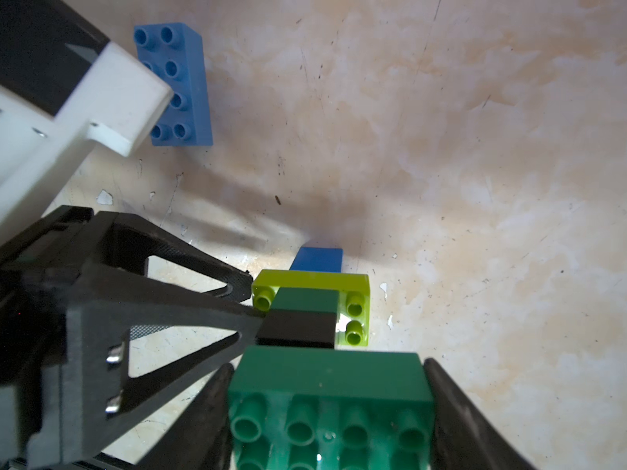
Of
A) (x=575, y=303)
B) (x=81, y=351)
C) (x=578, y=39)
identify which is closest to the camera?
(x=81, y=351)

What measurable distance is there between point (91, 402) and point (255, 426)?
6.1 centimetres

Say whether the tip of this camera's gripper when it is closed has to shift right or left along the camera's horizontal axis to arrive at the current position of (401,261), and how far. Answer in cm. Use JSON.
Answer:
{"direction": "right", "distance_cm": 5.9}

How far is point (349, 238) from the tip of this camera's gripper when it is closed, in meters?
0.105

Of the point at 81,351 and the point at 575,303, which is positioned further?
the point at 575,303

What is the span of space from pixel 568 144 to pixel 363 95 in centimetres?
12.9

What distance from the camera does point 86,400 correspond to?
0.312 ft

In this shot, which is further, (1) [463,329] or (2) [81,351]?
(1) [463,329]

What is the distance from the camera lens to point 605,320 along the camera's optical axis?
17.7 cm

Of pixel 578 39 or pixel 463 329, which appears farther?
pixel 463 329

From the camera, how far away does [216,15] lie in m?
0.162

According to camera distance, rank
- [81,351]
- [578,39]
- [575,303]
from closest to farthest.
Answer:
[81,351]
[578,39]
[575,303]

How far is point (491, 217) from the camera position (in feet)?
0.559

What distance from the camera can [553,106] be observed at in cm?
14.8

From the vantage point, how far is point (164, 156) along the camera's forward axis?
193 mm

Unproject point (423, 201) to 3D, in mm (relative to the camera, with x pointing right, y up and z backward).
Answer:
(74, 22, -174)

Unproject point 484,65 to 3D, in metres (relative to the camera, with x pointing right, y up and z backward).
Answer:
(0.102, 0.093, -0.148)

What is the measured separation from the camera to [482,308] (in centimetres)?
18.8

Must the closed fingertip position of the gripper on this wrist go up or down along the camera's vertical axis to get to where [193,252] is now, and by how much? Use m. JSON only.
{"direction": "up", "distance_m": 0.039}

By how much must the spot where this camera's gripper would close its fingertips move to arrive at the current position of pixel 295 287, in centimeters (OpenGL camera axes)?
(-1.5, 2.2, -4.4)

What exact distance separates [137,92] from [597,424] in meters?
0.354

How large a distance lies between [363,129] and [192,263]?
0.129 meters

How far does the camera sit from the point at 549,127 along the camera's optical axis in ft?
0.496

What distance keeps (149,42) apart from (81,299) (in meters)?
0.137

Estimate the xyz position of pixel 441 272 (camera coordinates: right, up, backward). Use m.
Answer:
(0.092, -0.024, -0.185)

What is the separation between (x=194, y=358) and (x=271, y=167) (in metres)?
0.115

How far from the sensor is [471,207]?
171mm
